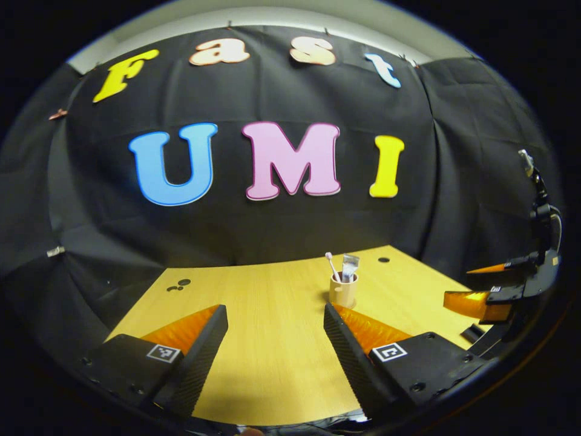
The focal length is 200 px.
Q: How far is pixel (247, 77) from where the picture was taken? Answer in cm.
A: 53.1 centimetres
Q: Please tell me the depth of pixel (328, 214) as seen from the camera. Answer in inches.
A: 30.2 inches
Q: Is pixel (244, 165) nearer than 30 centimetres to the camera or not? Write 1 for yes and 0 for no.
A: 0
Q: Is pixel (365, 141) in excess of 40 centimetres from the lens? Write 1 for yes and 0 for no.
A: 1
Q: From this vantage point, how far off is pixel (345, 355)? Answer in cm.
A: 8.1 centimetres
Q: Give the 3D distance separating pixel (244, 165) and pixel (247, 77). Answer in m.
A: 0.405 metres
